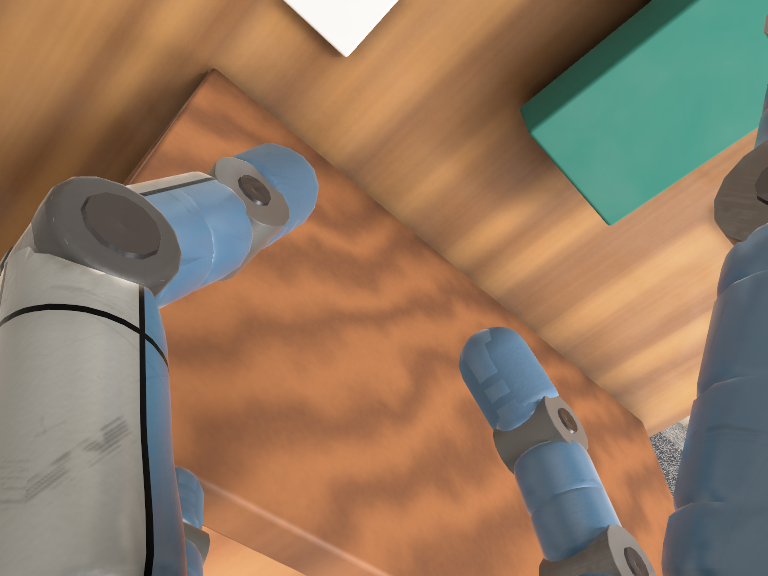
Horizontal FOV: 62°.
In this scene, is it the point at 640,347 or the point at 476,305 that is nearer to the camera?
the point at 476,305

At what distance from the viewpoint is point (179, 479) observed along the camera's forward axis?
15.2cm

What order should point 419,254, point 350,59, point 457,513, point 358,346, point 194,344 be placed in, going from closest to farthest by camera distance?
point 194,344 < point 457,513 < point 358,346 < point 350,59 < point 419,254

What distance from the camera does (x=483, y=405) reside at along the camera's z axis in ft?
0.433

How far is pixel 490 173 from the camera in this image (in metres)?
0.356

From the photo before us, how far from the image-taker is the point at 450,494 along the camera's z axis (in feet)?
0.805

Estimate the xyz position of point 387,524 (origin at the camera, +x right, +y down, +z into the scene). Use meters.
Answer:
(0.001, 0.078, 0.210)

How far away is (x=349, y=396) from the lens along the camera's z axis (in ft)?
0.778

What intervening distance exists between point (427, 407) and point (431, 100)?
0.159 meters

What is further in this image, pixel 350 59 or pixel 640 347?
pixel 640 347

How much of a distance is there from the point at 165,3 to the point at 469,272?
22.1 cm

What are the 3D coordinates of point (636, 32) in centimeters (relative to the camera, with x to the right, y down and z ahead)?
(10.9, -11.1, 27.7)

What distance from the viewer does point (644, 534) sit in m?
0.353

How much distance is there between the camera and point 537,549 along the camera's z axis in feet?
0.872

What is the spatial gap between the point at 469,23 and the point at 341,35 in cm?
6.2

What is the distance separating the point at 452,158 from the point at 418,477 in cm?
18.3

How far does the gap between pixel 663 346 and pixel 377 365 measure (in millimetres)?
253

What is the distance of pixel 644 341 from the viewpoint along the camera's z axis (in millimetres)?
428

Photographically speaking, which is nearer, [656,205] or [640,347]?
[656,205]

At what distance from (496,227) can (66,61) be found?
245 millimetres

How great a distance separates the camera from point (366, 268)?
0.308m

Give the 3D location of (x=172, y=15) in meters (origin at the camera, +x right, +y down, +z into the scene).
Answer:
(-0.102, -0.131, 0.308)

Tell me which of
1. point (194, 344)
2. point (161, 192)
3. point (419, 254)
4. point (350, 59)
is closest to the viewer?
point (161, 192)
